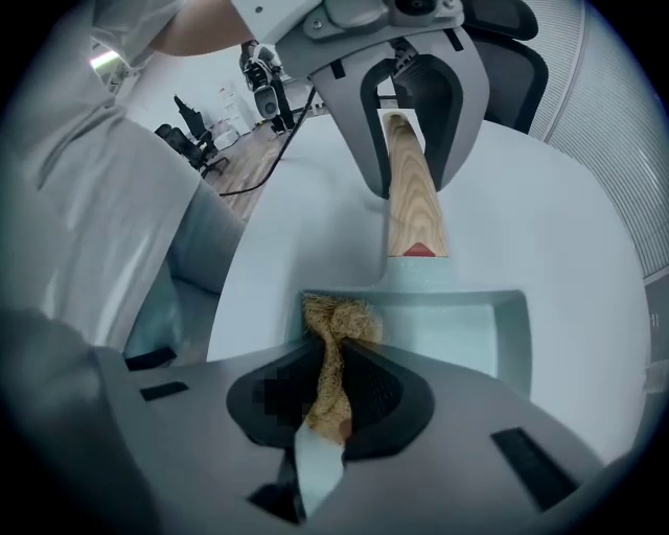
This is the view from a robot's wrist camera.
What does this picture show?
Two robotic grippers work over a white table, one holding a tan, bristly object and the other at the handle of a pale green dustpan-like tray.

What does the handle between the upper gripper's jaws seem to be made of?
It seems to be made of light-coloured wood with visible grain.

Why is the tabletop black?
The tabletop isn't black; it is white.

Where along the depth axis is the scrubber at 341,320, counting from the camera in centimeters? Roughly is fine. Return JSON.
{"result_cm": 11}

